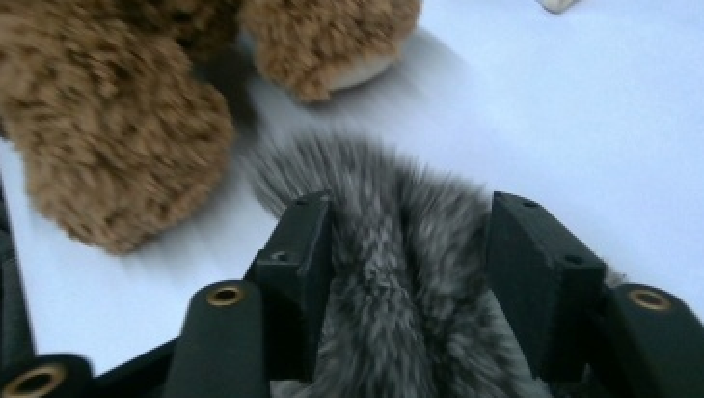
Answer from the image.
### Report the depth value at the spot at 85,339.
approximately 17.6 cm

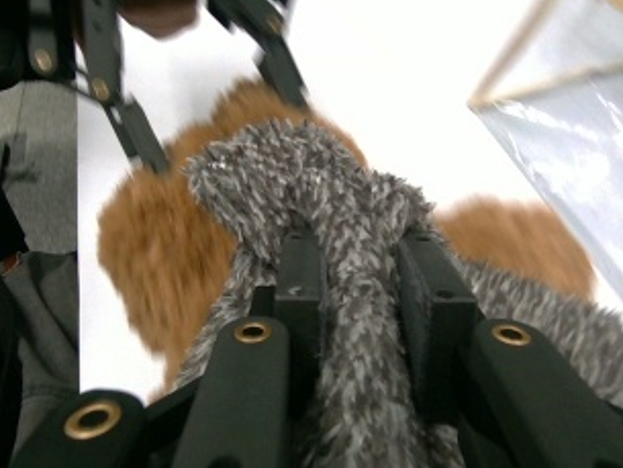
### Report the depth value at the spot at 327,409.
approximately 7.0 cm

